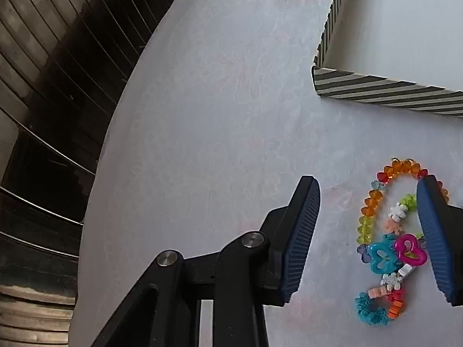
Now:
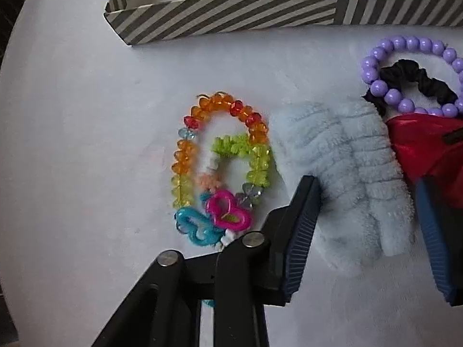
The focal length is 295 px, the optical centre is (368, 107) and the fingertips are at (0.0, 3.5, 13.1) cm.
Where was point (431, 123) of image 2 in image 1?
out of view
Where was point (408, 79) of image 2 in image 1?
out of view
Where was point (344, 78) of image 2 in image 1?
out of view
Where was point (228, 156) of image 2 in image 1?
[410, 209]
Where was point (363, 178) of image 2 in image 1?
out of view
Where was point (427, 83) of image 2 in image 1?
out of view
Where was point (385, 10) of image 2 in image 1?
out of view
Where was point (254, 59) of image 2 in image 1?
[435, 138]
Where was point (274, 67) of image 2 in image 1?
[450, 148]
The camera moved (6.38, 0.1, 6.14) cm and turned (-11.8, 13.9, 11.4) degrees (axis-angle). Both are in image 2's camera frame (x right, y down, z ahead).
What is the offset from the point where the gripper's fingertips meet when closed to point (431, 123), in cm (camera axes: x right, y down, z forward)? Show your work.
Match in image 1: out of view, so can't triangulate
Depth by eye ≈ 14.8 cm
Right of the camera = (x - centre x) * depth / focal length = (431 - 368) * 14.8 / 295 = 3.2 cm
Down from the camera = (y - centre y) * depth / focal length = (123 - 107) * 14.8 / 295 = 0.8 cm
From the fingertips = (right, down, depth) - fingertips = (3.2, 0.8, 14.8) - (0.0, 3.5, 13.1) = (3.2, -2.7, 1.7) cm
Between the fingers? no
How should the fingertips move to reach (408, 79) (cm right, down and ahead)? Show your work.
Match in image 1: out of view, so can't triangulate
Depth by eye ≈ 17.1 cm
Right of the camera = (x - centre x) * depth / focal length = (408 - 368) * 17.1 / 295 = 2.3 cm
Down from the camera = (y - centre y) * depth / focal length = (79 - 107) * 17.1 / 295 = -1.6 cm
From the fingertips = (right, down, depth) - fingertips = (2.3, -1.6, 17.1) - (0.0, 3.5, 13.1) = (2.3, -5.1, 4.0) cm
Between the fingers? no
